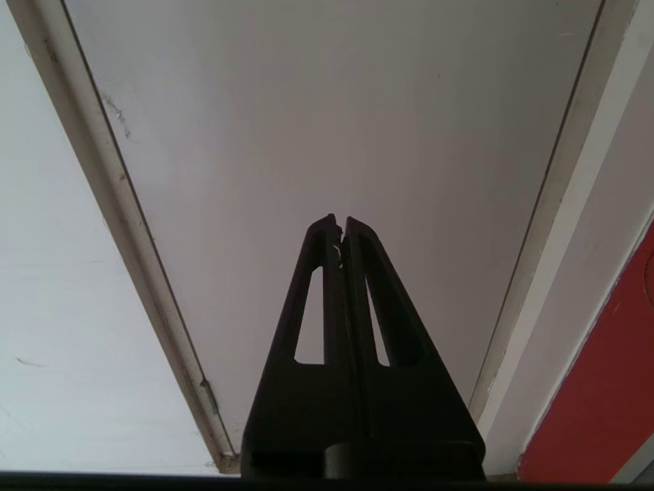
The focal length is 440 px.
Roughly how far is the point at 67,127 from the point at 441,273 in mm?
520

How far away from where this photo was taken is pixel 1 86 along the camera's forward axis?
0.421 metres

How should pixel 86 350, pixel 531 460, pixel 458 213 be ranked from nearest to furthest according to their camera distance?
pixel 458 213 < pixel 86 350 < pixel 531 460

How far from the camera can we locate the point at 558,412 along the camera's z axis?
31.87 inches

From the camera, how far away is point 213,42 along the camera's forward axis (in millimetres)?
435

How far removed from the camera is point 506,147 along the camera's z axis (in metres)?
0.538

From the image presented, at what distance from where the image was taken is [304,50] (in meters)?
0.447

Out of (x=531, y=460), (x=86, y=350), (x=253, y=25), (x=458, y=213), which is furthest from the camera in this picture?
(x=531, y=460)

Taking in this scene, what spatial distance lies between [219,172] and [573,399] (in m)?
0.685

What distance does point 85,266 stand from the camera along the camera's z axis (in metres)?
0.576

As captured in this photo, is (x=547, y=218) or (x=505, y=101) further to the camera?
(x=547, y=218)

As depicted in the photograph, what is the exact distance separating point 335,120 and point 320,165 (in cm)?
5.9

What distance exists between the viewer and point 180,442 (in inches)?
35.44

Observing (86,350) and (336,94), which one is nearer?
(336,94)

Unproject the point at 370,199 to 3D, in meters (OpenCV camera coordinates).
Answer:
(0.056, -0.060, 0.570)

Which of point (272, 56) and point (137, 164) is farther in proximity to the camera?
point (137, 164)

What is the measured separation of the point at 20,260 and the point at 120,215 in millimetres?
155

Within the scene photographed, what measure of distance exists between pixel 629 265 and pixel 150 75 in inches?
25.16

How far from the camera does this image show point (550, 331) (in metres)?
0.713

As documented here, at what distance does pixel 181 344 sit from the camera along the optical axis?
0.733 metres

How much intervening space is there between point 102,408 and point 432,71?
78.8cm

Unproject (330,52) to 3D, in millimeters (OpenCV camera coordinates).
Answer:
(5, -196, 450)

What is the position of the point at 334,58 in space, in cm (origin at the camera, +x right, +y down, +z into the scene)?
(0.8, -19.1, 45.5)
